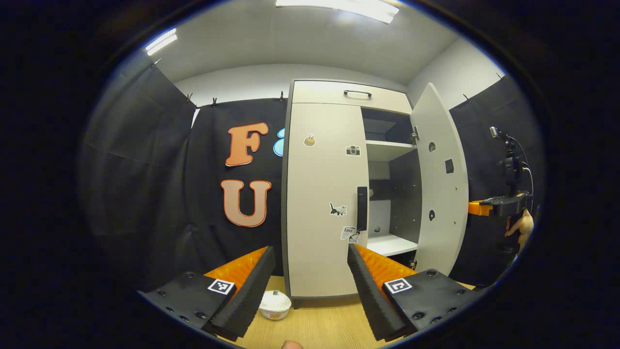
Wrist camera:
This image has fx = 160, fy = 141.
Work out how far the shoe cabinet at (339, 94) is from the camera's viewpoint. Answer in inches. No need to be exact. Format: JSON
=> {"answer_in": 21}
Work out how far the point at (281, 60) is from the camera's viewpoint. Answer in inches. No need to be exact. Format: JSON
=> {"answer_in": 65}
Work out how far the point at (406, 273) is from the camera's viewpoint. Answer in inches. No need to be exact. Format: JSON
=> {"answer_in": 3}
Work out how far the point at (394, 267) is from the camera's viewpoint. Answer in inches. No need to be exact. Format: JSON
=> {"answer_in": 3}
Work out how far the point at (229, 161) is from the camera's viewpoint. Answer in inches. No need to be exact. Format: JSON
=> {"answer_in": 36}
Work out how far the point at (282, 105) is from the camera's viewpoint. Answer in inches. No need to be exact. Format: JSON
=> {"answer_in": 40}
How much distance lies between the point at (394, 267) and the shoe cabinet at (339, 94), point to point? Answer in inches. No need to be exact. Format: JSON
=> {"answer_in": 25}
